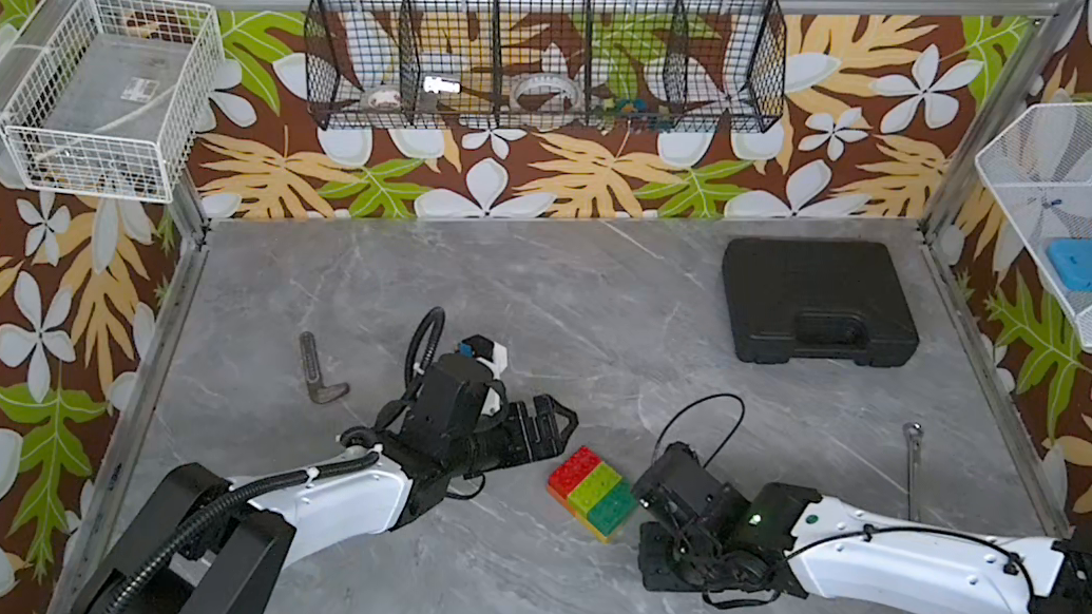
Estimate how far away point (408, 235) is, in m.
1.220
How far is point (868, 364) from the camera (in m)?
1.048
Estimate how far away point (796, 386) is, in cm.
104.2
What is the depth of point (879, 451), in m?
0.983
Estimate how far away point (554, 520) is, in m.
0.926
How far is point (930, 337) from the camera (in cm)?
110.0
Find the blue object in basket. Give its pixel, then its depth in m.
(1086, 265), 0.818 m
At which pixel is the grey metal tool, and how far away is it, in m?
(320, 392), 1.026 m
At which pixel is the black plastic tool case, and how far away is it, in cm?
(857, 307), 104.8 cm
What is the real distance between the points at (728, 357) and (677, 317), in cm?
9.3
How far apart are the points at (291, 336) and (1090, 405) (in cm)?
102.1
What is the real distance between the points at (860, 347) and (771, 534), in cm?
50.6
